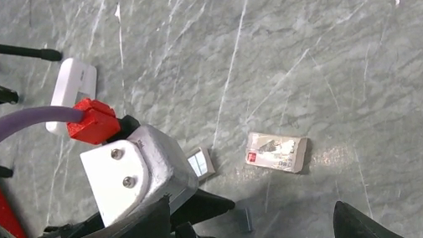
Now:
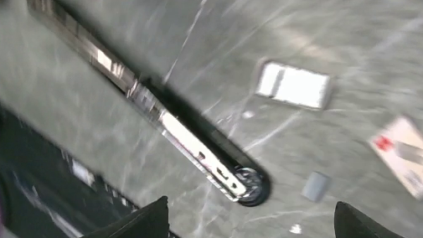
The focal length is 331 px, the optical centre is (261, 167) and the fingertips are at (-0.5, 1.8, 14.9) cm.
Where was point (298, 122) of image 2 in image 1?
[209, 189]
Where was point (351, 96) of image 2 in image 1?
[225, 148]
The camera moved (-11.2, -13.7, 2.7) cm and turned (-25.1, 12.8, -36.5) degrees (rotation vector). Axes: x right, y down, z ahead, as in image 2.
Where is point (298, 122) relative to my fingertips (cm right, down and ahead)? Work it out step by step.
Match in image 1: (209, 189)
Lens distortion: small
Corrected for the turn = (209, 189) rotated by (25.1, -12.8, 36.5) degrees = (171, -24)
Disparity in y = -24 − 122 = -146 px
Pixels from centre = -24 − 167 = -191 px
Depth = (focal length × move down − pixels from centre × move ahead) ÷ disparity = (331 × (-13.7) − (-191) × 2.7) ÷ (-146) = (-4534.7 − (-515.7)) ÷ (-146) = -4019 ÷ (-146) = 27.5 cm
Right of the camera = (x − centre x) × depth ÷ focal length = (298 − 261) × 27.5 ÷ 331 = 3.1 cm
Down from the camera = (y − centre y) × depth ÷ focal length = (122 − 167) × 27.5 ÷ 331 = -3.7 cm
Offset = (right, down, depth) − fingertips = (3.1, -3.7, 27.5) − (-0.5, 1.8, 14.9) = (3.6, -5.5, 12.6) cm
Between the fingers? no
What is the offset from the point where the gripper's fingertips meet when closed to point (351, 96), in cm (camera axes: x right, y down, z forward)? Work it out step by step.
Match in image 1: (225, 148)
Lens distortion: small
Corrected for the turn = (225, 148) rotated by (25.1, -12.8, 36.5) degrees = (214, -55)
Disparity in y = -55 − 96 = -151 px
Pixels from centre = -55 − 167 = -222 px
Depth = (focal length × move down − pixels from centre × move ahead) ÷ disparity = (331 × (-13.7) − (-222) × 2.7) ÷ (-151) = (-4534.7 − (-599.4)) ÷ (-151) = -3935.3 ÷ (-151) = 26.1 cm
Right of the camera = (x − centre x) × depth ÷ focal length = (351 − 261) × 26.1 ÷ 331 = 7.1 cm
Down from the camera = (y − centre y) × depth ÷ focal length = (96 − 167) × 26.1 ÷ 331 = -5.6 cm
Offset = (right, down, depth) − fingertips = (7.1, -5.6, 26.1) − (-0.5, 1.8, 14.9) = (7.6, -7.4, 11.2) cm
Between the fingers? no
